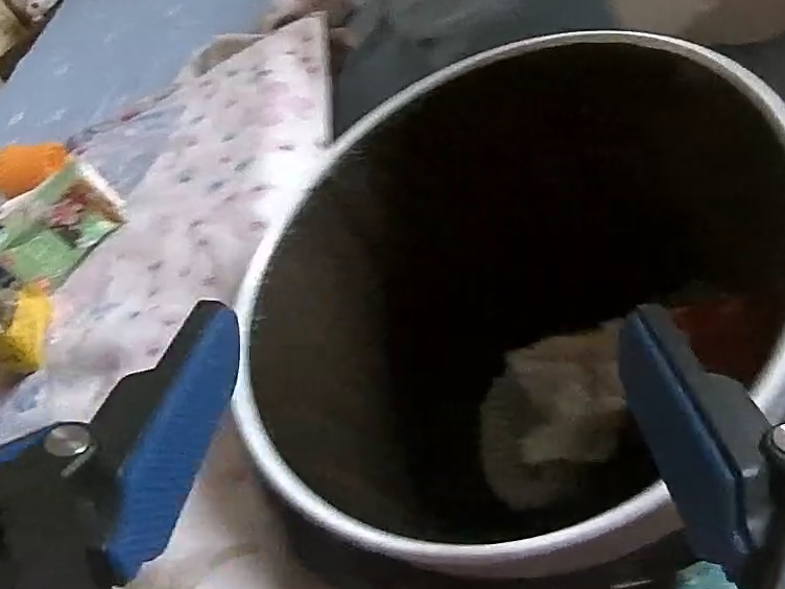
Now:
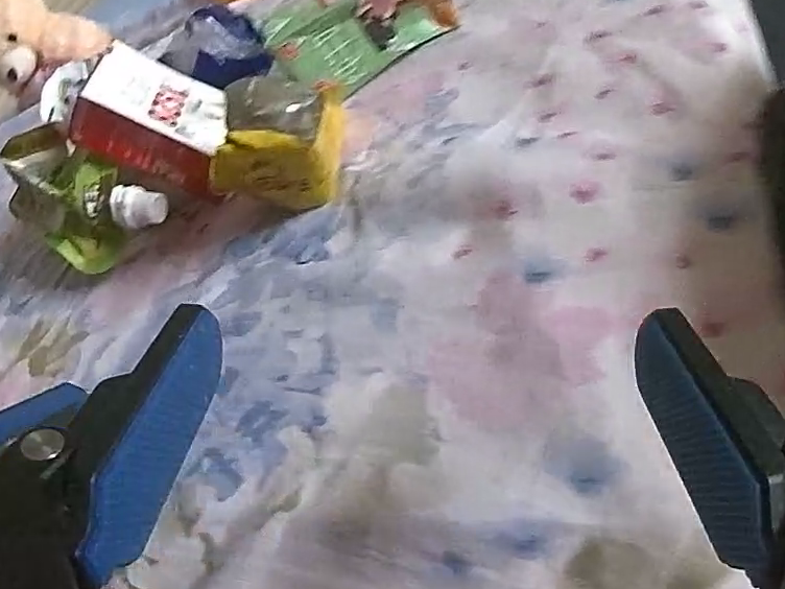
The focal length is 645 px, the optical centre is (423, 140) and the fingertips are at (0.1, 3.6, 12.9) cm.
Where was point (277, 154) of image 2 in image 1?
out of view
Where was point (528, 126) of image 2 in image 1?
[140, 302]
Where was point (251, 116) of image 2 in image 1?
out of view
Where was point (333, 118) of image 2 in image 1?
[32, 308]
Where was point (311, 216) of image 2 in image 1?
[32, 378]
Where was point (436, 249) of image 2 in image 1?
[84, 395]
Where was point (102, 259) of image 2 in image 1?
out of view
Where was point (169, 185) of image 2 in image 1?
out of view
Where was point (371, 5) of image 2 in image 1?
[57, 218]
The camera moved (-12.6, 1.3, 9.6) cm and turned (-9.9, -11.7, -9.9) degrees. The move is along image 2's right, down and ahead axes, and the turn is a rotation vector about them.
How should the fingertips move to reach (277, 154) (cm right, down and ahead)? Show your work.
Same point in image 1: out of view, so can't triangulate
Estimated depth ≈ 22.9 cm
Right of the camera = (x − centre x) × depth ÷ focal length = (277 − 423) × 22.9 ÷ 645 = -5.2 cm
Down from the camera = (y − centre y) × depth ÷ focal length = (154 − 140) × 22.9 ÷ 645 = 0.5 cm
Offset = (right, down, depth) − fingertips = (-5.2, 0.5, 22.9) − (0.1, 3.6, 12.9) = (-5.3, -3.1, 10.0) cm
Between the fingers? no
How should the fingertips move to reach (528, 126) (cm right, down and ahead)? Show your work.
Same point in image 1: (140, 302)
Lens distortion: too large to triangulate
Estimated depth ≈ 23.6 cm
Right of the camera = (x − centre x) × depth ÷ focal length = (528 − 423) × 23.6 ÷ 645 = 3.8 cm
Down from the camera = (y − centre y) × depth ÷ focal length = (126 − 140) × 23.6 ÷ 645 = -0.5 cm
Offset = (right, down, depth) − fingertips = (3.8, -0.5, 23.6) − (0.1, 3.6, 12.9) = (3.7, -4.1, 10.7) cm
Between the fingers? no
